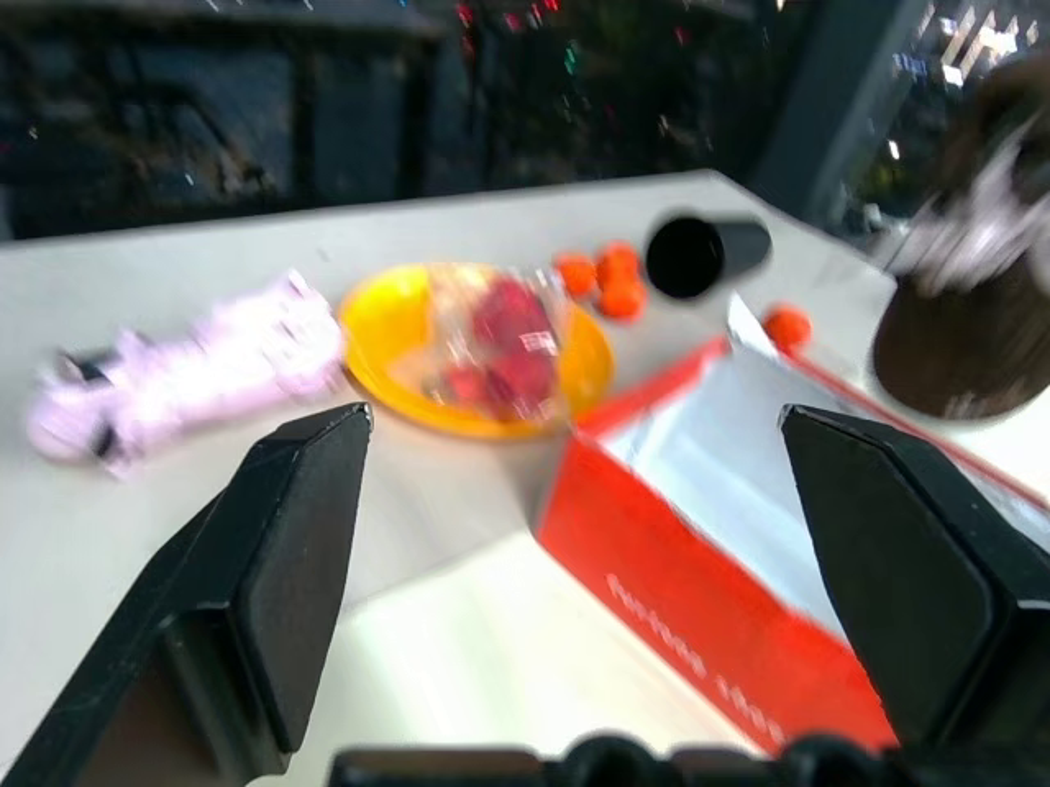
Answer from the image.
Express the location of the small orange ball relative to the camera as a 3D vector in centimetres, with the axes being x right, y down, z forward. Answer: [22.5, -6.3, 56.1]
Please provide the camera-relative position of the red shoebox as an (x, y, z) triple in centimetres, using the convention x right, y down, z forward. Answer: [6.3, 5.1, 27.4]
